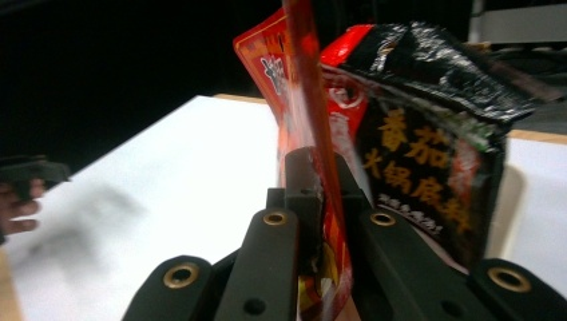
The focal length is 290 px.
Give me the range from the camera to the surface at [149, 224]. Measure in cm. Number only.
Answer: 42.0
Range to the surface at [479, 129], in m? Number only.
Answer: 0.110
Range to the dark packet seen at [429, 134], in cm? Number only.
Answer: 14.6
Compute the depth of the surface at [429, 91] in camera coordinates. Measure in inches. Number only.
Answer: 4.8
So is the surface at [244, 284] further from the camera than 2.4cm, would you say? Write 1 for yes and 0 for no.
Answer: 1
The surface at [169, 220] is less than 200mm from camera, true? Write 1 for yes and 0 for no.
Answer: 0
